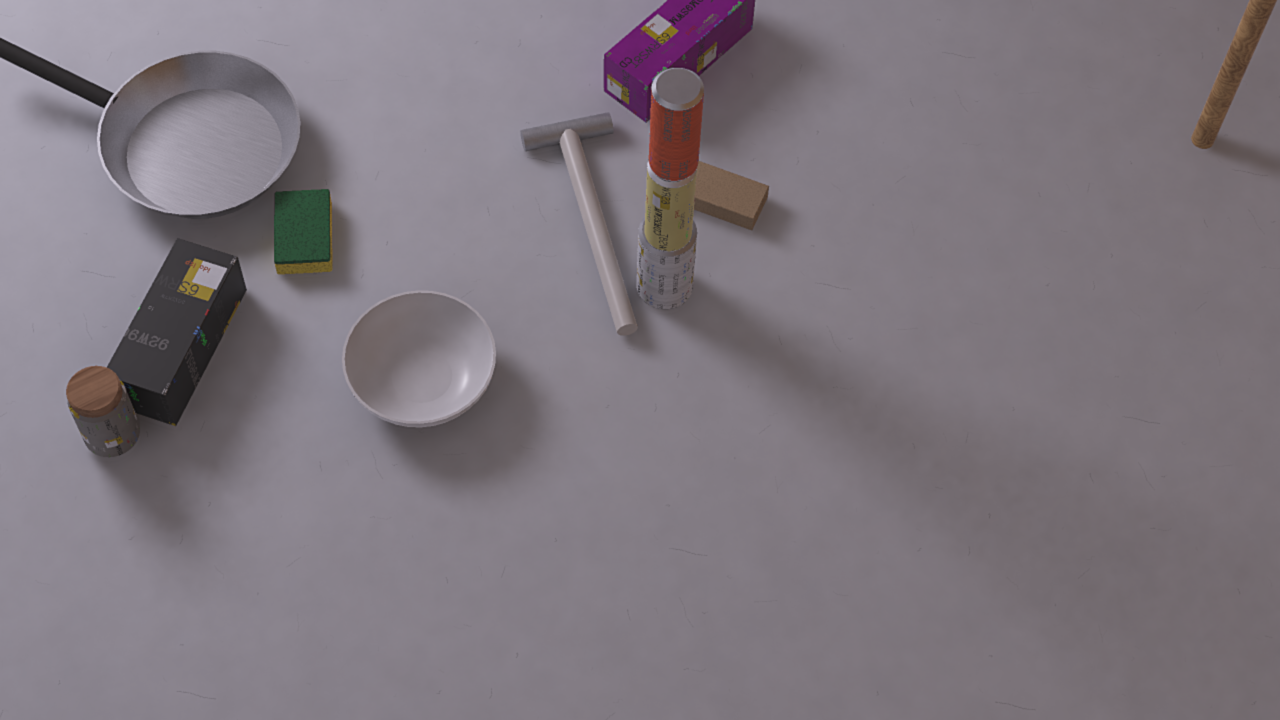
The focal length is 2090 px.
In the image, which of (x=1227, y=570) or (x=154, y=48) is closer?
(x=1227, y=570)

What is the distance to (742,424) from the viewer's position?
7.735 feet

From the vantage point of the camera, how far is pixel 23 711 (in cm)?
217.3

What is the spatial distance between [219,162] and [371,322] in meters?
0.31

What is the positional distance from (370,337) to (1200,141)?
1034 mm

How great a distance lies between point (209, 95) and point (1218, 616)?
52.58 inches

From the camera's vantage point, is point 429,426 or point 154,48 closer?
point 429,426

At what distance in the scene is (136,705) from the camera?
217.9cm

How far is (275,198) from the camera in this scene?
2461 millimetres

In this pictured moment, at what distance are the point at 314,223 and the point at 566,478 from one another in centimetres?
43.6

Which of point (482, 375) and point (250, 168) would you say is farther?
point (250, 168)

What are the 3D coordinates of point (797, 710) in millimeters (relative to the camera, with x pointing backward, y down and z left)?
(-2191, 368, -165)

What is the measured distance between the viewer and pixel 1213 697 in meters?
2.21

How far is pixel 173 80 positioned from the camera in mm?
2553

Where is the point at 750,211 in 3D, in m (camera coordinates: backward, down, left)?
(-2.469, -0.175, -0.131)

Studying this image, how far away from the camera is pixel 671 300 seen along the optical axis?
2.41 metres

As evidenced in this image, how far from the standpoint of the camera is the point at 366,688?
2.19 meters
